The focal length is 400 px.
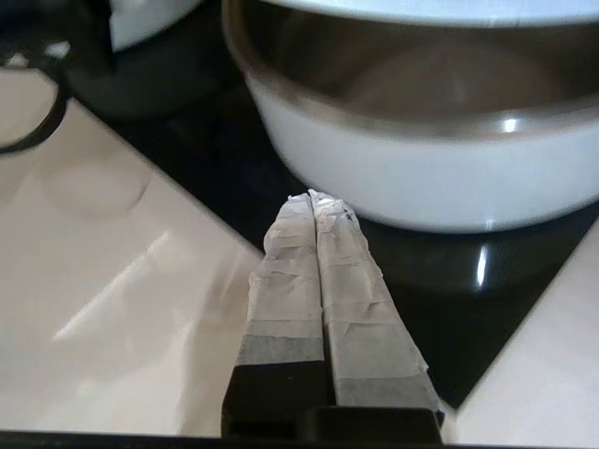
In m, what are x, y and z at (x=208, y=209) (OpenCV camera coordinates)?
(-0.079, -0.013, 0.342)

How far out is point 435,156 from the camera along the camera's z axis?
0.698 ft

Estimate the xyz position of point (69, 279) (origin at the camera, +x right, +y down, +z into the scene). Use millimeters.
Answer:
(-196, 46, 331)

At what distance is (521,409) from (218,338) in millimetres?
192

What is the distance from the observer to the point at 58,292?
326 mm

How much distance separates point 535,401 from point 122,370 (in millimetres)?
266

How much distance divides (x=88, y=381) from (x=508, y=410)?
0.276 metres

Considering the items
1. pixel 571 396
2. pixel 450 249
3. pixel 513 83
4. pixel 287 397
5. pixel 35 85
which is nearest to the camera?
pixel 287 397

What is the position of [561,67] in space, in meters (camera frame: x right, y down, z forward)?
(0.213, -0.128, 0.334)

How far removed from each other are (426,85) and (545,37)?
0.324 feet

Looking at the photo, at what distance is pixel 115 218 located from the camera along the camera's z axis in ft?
1.166

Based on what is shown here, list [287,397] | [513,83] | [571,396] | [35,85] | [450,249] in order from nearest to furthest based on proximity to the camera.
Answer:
[287,397]
[571,396]
[450,249]
[513,83]
[35,85]

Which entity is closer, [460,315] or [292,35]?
[460,315]

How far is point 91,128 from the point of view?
1.410ft

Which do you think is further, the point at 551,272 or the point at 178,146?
the point at 178,146

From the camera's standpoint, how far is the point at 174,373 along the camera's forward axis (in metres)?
0.275

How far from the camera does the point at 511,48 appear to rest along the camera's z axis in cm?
35.0

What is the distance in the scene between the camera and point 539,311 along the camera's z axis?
251mm

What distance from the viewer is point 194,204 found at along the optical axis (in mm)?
347

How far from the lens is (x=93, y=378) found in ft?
0.929

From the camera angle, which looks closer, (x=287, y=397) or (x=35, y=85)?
(x=287, y=397)

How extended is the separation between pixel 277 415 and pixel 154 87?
1.489ft

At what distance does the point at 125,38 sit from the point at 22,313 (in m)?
0.340
